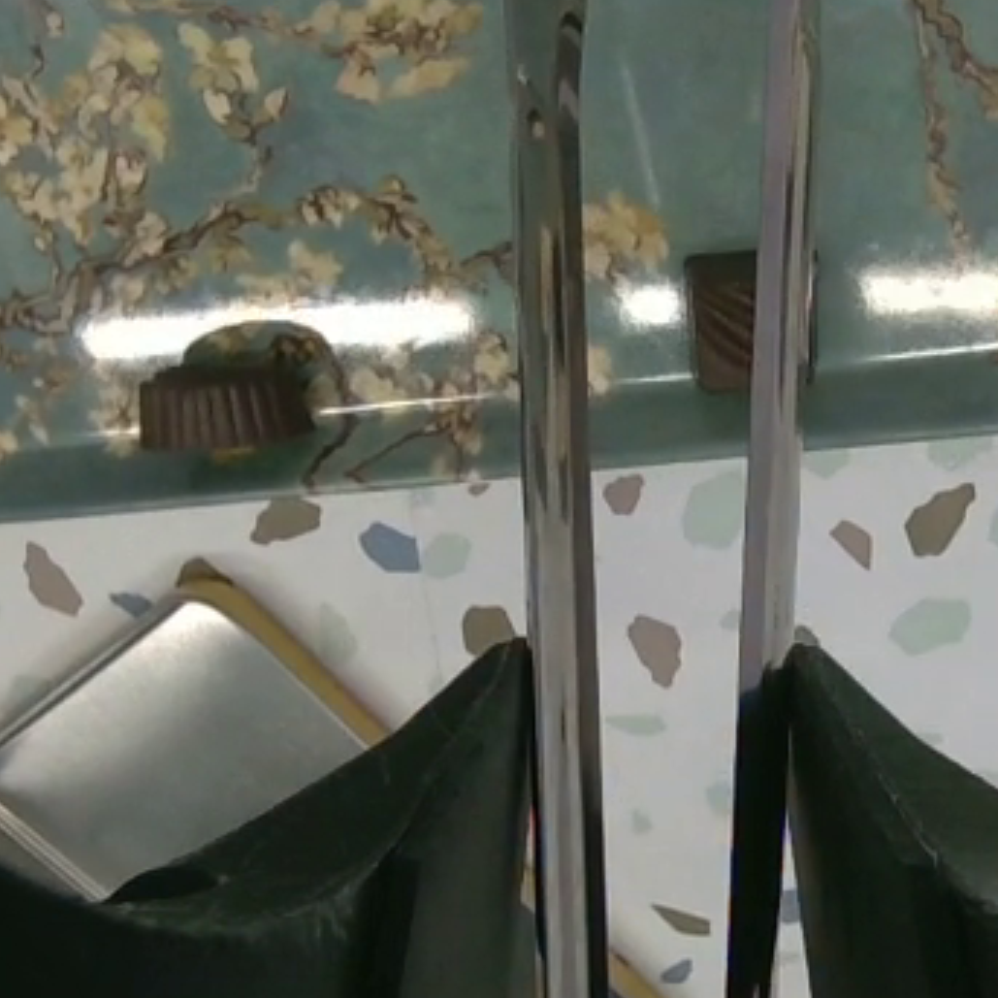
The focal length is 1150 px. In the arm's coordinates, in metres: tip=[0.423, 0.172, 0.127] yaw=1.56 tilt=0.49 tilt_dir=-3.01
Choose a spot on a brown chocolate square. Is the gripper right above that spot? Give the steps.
Brown chocolate square: at (720, 321)
Going straight down, the gripper lands at: (696, 451)
Error right in the image ~ 0.005 m
Error up in the image ~ 0.027 m
Image right, in the arm's axes = (cos(yaw), sin(yaw)) = (cos(1.56), sin(1.56)) = (0.011, 1.000)
Image up, in the arm's axes = (-sin(yaw), cos(yaw)) = (-1.000, 0.011)
Move = error right * image right + error up * image up = 0.005 * (0.011, 1.000) + 0.027 * (-1.000, 0.011) = (-0.027, 0.005) m
Goal = tip + move = (0.423, 0.172) + (-0.027, 0.005) = (0.396, 0.177) m
Distance to move = sqrt((-0.027)**2 + 0.005**2) = 0.027 m
Lined up (within 0.02 m)? 0.027 >= 0.02, so no
